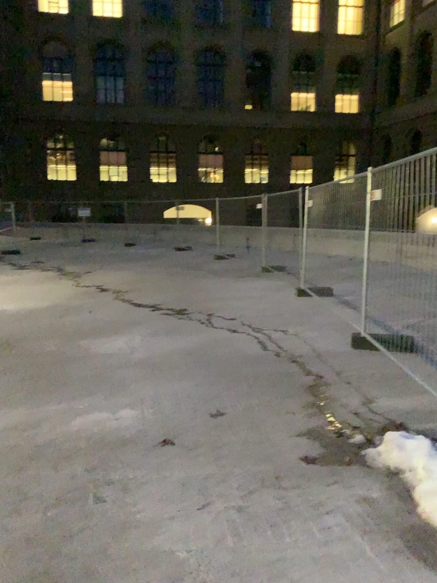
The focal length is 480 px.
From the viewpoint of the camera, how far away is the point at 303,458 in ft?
9.65

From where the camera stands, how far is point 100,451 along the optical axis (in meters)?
3.02

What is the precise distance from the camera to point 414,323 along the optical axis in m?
4.12

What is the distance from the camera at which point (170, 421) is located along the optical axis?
3.48 m

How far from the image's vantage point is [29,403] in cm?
382

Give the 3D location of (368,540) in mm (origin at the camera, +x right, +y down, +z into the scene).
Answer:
(685, 1153, 2182)

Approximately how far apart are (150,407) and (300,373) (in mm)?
1530

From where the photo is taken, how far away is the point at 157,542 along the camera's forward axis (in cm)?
218

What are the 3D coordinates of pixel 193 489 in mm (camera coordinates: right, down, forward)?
(-130, 1100, 2592)

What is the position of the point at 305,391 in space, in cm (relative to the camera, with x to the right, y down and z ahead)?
(74, 90, 407)

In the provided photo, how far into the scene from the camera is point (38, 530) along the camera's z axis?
2.25m

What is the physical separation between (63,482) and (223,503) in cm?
89

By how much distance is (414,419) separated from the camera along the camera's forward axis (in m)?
3.45

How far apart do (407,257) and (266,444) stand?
2151mm

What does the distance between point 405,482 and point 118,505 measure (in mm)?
1530

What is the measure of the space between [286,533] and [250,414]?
138 cm

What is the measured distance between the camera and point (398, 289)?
14.1ft
